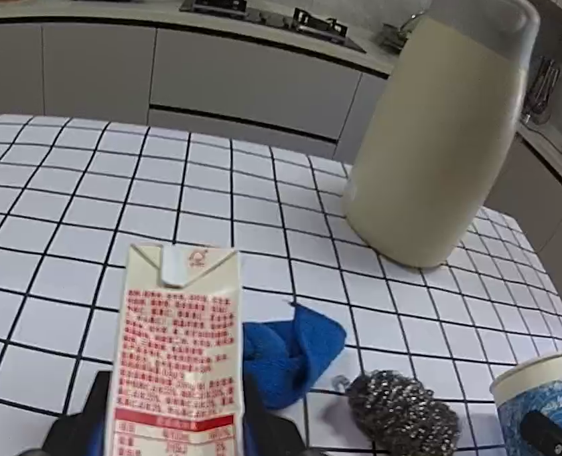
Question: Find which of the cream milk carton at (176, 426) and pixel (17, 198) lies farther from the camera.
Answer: pixel (17, 198)

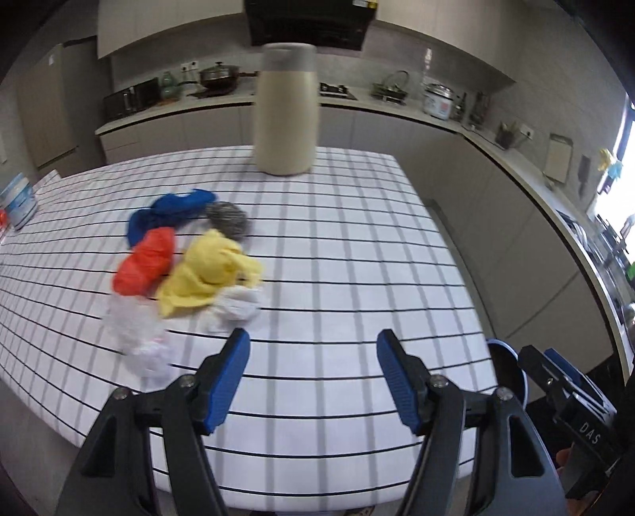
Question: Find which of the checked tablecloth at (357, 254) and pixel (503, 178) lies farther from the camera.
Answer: pixel (503, 178)

